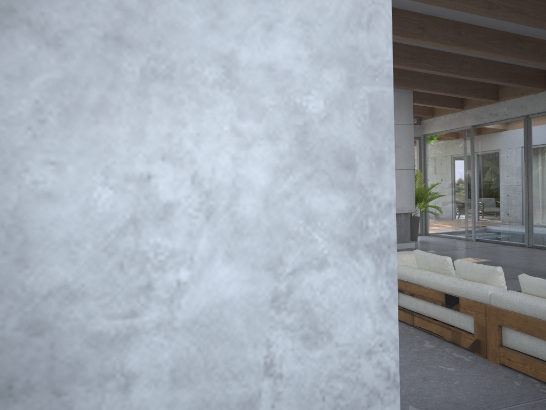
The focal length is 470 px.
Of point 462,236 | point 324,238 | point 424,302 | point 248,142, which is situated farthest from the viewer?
point 462,236

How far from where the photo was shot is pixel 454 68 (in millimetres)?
8442

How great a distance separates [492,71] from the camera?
8.73 meters

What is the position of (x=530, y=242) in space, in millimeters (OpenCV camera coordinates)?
(5353, 771, 9839)

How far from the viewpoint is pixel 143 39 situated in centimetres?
54

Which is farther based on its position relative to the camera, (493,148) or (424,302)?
(493,148)

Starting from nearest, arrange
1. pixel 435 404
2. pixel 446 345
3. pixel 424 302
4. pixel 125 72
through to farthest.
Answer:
pixel 125 72 → pixel 435 404 → pixel 446 345 → pixel 424 302

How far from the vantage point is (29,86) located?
1.65 ft

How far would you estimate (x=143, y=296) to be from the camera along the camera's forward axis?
0.55 m

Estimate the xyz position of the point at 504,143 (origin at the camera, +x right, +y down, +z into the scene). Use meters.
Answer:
(5.09, -1.34, 10.38)

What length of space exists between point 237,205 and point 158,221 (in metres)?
0.10

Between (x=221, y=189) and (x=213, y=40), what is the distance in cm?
18

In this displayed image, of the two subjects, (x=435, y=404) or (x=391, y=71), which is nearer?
(x=391, y=71)

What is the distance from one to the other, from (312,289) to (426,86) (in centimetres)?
987

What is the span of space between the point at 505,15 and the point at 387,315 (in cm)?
635

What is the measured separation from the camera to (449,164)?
11940 millimetres

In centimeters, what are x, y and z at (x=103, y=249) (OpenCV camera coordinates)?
(-19, 5, 53)

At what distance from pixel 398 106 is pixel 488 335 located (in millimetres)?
7355

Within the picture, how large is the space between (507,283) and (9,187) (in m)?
6.84

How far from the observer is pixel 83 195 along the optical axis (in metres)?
0.52

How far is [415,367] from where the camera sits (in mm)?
3496

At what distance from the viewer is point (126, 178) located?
0.54m

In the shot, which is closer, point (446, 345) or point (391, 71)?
point (391, 71)
